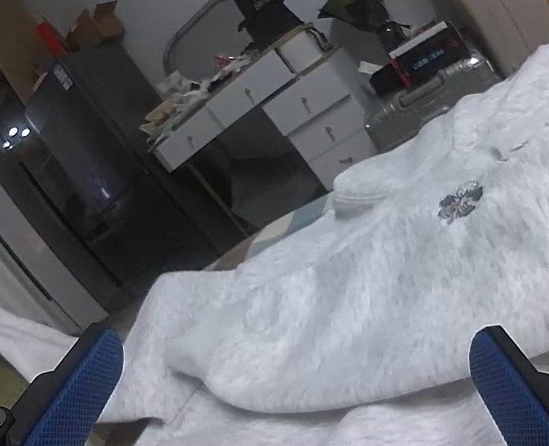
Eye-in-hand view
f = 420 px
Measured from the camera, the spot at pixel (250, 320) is 0.32 m away.
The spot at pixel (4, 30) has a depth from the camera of 1.85 m.
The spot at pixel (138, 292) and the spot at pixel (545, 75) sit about 2.37 m from each other.
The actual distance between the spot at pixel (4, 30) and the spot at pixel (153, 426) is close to 2.50 m.
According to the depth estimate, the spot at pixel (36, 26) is 1.99 m from the camera.
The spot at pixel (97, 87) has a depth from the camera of 1.68 m.
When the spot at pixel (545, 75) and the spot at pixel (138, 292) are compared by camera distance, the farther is the spot at pixel (138, 292).
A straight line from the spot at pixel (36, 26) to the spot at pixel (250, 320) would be 2.51 m long.
